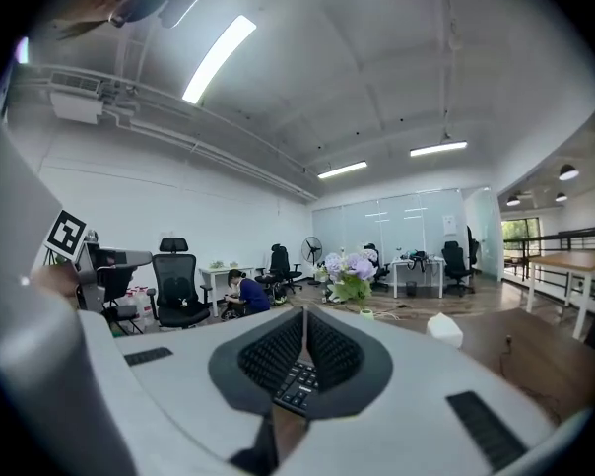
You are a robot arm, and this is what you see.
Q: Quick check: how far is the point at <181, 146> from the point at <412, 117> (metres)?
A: 4.51 m
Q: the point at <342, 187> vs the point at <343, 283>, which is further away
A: The point at <342, 187>
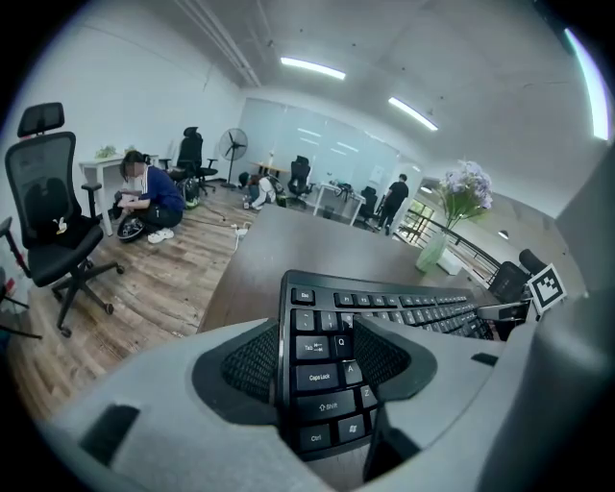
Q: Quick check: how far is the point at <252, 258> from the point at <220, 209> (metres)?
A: 2.32 m
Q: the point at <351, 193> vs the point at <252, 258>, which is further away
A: The point at <351, 193>
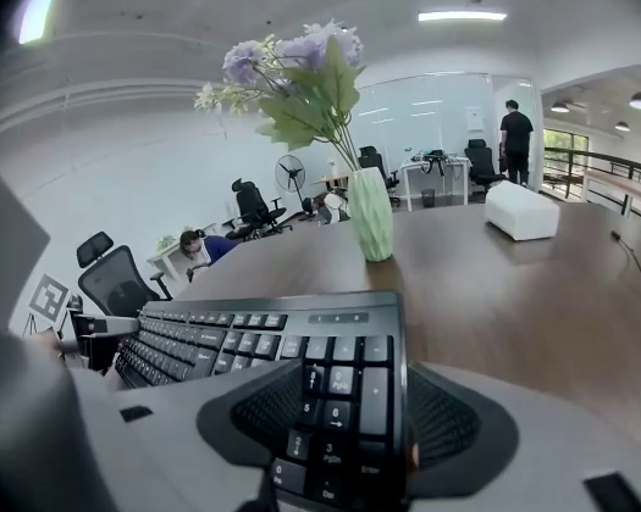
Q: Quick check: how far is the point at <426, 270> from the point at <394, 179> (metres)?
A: 3.42 m
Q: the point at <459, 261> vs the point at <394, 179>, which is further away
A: The point at <394, 179>
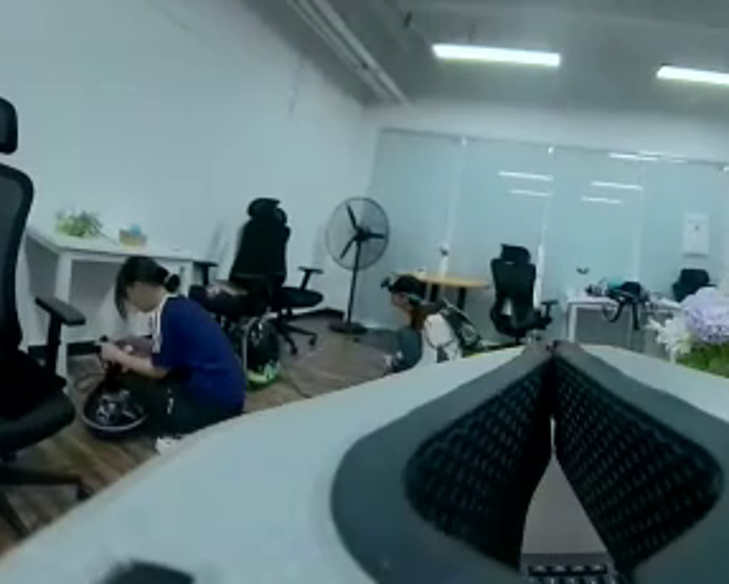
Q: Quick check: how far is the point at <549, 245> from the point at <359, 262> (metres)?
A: 2.07 m
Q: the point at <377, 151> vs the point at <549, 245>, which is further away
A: The point at <377, 151>
